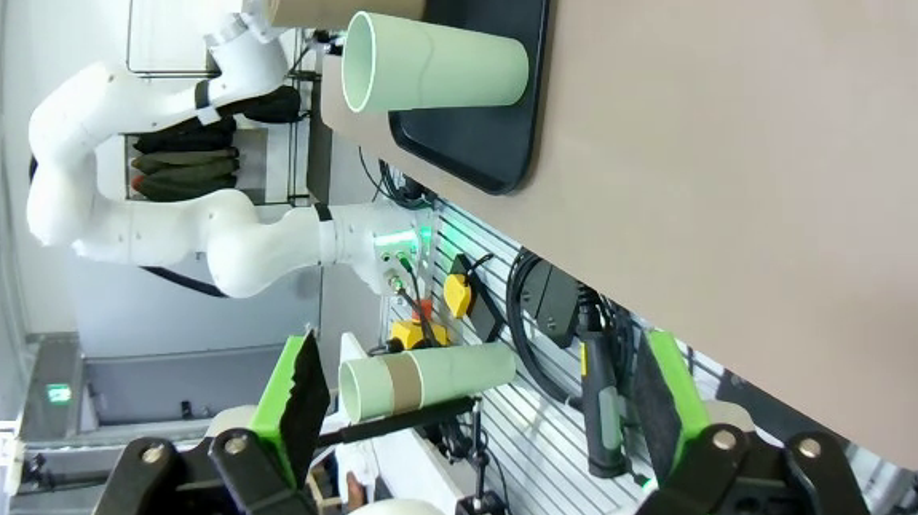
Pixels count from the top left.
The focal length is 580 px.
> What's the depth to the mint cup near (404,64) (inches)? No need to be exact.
18
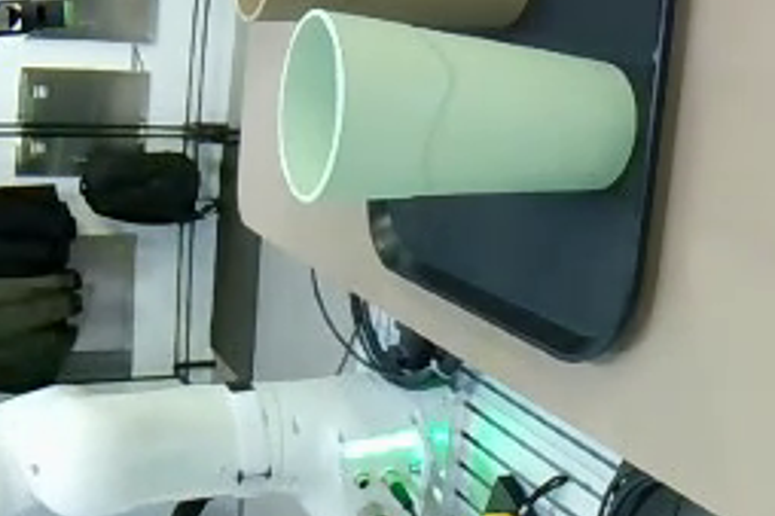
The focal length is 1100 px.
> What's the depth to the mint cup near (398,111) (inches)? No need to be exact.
18
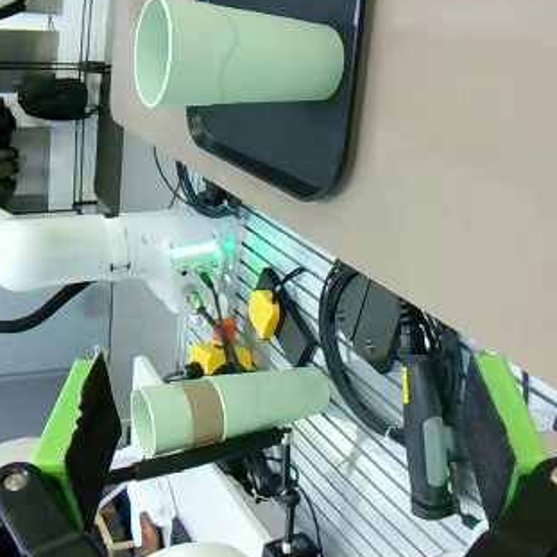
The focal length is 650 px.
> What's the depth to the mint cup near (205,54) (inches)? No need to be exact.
18
